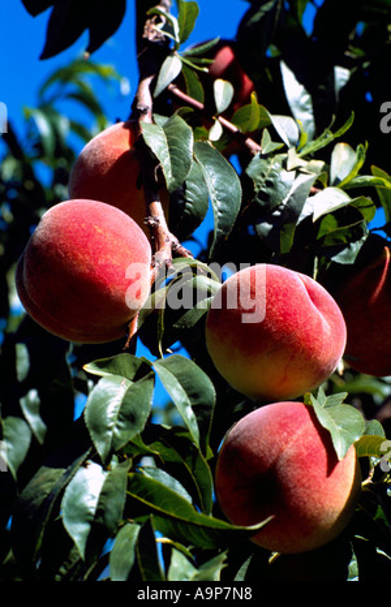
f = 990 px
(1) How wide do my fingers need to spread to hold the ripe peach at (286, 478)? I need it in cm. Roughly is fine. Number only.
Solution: 7
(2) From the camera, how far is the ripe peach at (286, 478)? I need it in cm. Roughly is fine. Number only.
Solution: 50
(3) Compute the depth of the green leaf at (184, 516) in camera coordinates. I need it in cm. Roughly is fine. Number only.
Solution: 47
